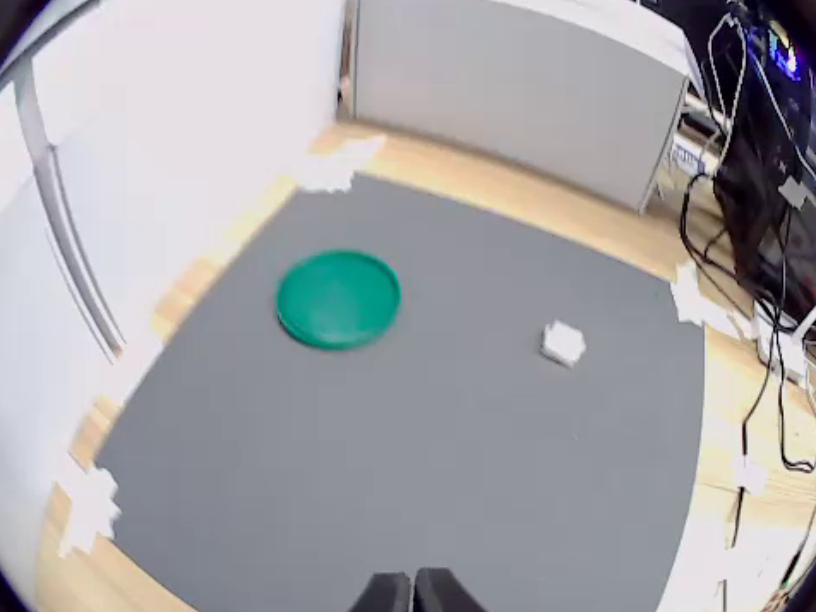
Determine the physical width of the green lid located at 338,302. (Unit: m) 0.08m
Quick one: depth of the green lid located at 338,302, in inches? 13in
